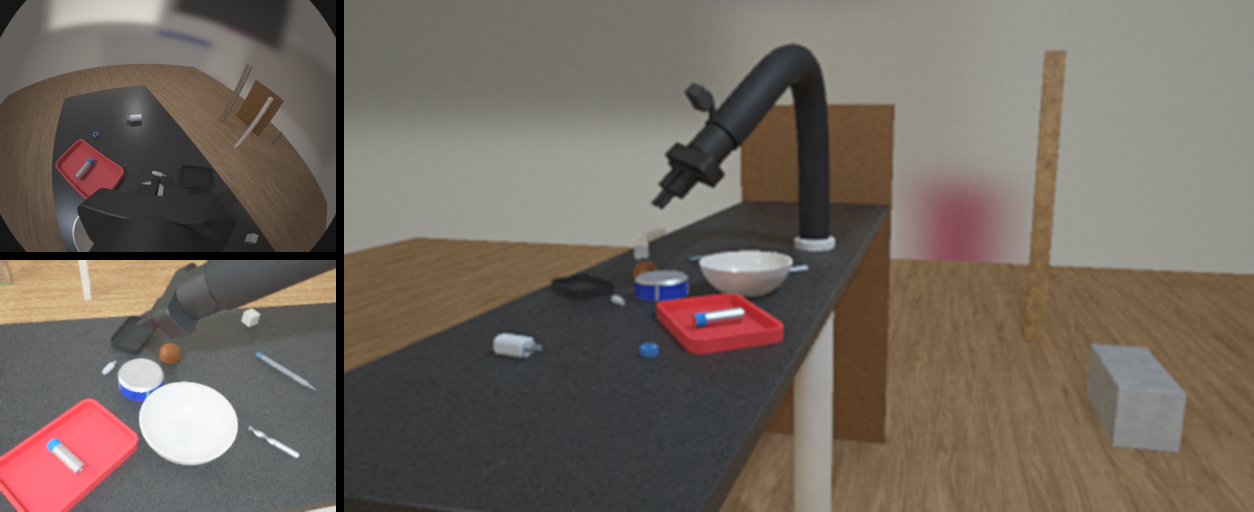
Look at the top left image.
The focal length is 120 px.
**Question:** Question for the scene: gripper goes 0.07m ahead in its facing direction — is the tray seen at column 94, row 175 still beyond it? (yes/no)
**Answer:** yes

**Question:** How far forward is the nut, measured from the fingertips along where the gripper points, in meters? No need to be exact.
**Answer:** 0.18m

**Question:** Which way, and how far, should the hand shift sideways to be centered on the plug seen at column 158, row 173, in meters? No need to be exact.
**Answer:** left by 0.02m

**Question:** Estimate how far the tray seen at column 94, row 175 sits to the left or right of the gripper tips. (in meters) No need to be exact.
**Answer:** left by 0.19m

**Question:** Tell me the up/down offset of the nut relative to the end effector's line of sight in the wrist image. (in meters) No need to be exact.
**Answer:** up by 0.05m

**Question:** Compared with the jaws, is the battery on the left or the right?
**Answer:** left

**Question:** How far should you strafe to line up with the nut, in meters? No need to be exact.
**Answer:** left by 0.24m

